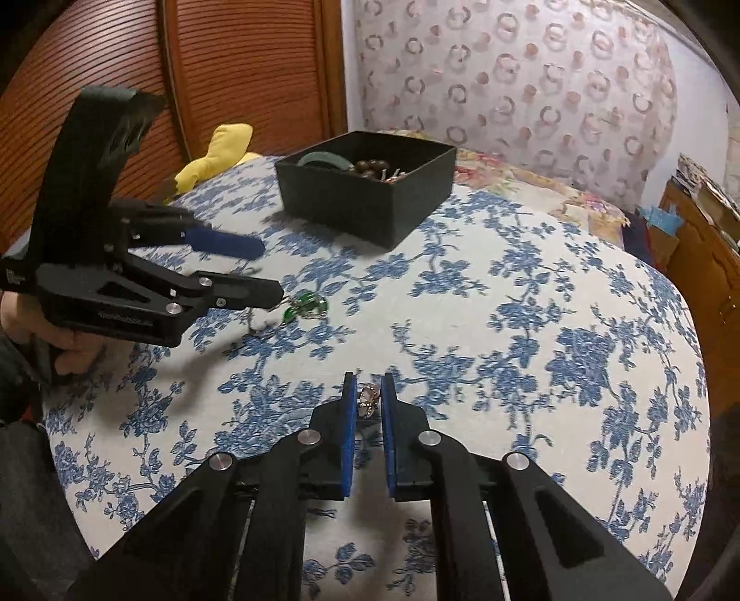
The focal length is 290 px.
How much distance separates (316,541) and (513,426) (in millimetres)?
110

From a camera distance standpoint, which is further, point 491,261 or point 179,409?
point 491,261

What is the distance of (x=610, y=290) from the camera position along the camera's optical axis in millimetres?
181

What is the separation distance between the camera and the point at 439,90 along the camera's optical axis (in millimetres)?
1499

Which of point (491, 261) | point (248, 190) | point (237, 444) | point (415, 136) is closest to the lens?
point (237, 444)

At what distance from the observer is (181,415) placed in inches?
5.21

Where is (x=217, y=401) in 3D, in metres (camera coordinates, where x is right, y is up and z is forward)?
(-0.086, -0.051, 0.140)

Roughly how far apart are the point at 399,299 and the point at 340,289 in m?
0.041

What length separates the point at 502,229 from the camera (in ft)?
0.779

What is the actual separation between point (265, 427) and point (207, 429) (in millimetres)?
36

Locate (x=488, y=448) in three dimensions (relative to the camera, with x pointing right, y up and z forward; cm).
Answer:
(5.8, -6.6, 11.8)

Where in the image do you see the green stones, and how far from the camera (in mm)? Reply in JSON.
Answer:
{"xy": [306, 305], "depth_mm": 184}

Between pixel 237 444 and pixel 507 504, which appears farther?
pixel 237 444

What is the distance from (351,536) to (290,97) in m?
1.314

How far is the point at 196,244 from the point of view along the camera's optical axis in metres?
0.166

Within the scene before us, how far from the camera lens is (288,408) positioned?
13.8 centimetres

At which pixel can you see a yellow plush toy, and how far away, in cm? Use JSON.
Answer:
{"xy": [218, 153], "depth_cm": 53.8}

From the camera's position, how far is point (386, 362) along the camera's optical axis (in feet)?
0.506

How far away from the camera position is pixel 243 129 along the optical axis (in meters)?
0.560
